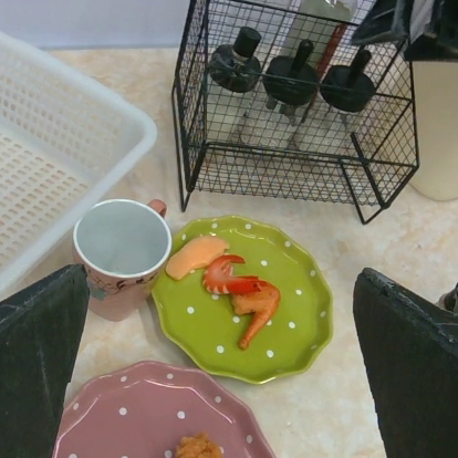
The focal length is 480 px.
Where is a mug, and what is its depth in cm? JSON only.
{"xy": [121, 233], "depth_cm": 44.5}
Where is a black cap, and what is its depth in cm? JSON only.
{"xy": [291, 80], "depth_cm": 53.1}
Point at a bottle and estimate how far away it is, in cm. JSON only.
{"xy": [236, 68], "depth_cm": 51.8}
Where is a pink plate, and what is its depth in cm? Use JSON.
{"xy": [154, 403], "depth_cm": 41.4}
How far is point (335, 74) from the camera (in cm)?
56.3
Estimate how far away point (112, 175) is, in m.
0.43
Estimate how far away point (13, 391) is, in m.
0.10
